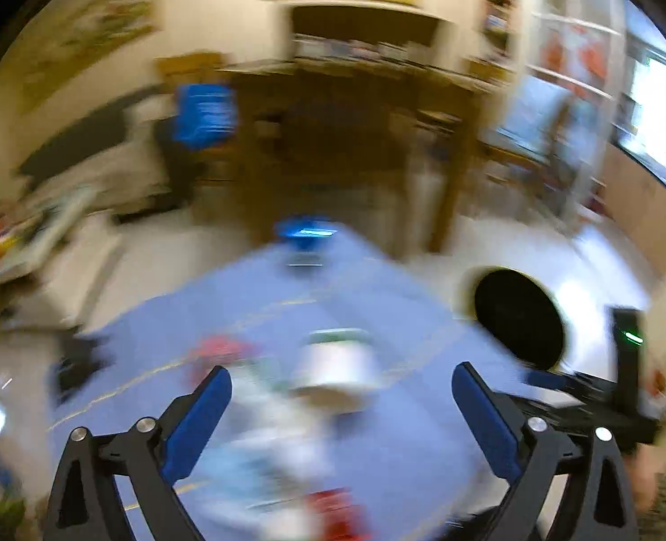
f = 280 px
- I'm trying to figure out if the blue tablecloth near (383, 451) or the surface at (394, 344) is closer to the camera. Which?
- the blue tablecloth near (383, 451)
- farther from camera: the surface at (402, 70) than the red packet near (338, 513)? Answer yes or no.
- yes
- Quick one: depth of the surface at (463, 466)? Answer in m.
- 0.202 meters
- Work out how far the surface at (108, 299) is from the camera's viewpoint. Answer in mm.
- 959 millimeters
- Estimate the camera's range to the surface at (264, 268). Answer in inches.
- 16.4 inches
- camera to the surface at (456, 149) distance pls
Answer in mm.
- 812 millimeters
